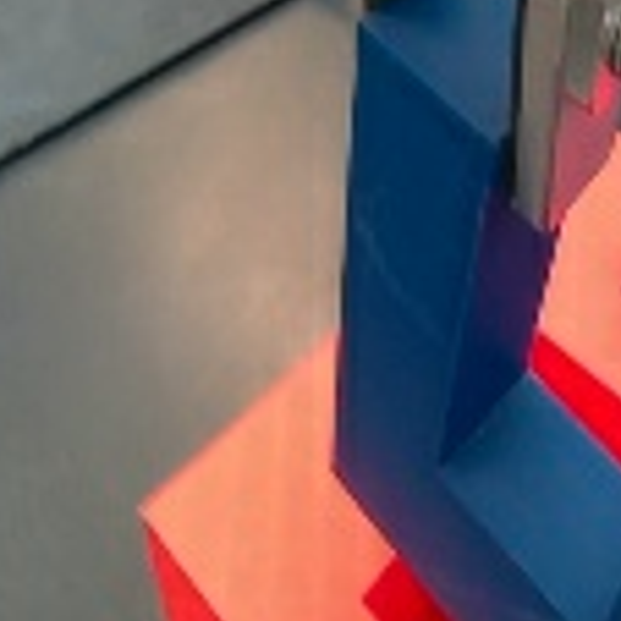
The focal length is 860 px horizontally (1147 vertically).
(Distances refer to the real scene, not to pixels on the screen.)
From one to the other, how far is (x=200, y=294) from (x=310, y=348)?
0.056 m

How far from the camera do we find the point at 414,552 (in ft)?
0.650

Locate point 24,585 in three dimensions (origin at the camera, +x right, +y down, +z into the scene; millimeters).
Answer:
(-98, 71, 316)

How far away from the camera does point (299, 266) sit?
15.71 inches

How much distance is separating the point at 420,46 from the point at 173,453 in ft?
0.747

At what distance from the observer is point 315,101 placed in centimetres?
46.8

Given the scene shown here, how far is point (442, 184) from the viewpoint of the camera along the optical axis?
0.469 ft

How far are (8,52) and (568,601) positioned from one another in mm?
375

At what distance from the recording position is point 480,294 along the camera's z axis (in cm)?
15.2

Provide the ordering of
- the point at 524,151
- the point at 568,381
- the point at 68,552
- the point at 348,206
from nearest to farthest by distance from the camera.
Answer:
the point at 524,151 → the point at 348,206 → the point at 568,381 → the point at 68,552

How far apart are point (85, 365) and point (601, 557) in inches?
10.02

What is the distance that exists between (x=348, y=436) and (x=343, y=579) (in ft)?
0.189

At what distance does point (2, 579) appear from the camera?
1.043ft

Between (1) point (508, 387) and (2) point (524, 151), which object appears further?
(1) point (508, 387)

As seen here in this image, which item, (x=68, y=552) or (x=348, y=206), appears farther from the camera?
(x=68, y=552)

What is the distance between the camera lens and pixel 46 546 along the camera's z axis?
32.4cm

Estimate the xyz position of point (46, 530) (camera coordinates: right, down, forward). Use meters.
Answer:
(-0.094, 0.059, 0.328)

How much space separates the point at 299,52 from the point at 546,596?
0.370 metres

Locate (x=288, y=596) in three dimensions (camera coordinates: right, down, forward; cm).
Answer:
(-0.5, 6.0, 24.6)

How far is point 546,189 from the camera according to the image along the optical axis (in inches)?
5.07

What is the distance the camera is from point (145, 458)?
0.344 m

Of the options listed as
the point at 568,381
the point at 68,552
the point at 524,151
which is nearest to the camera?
the point at 524,151
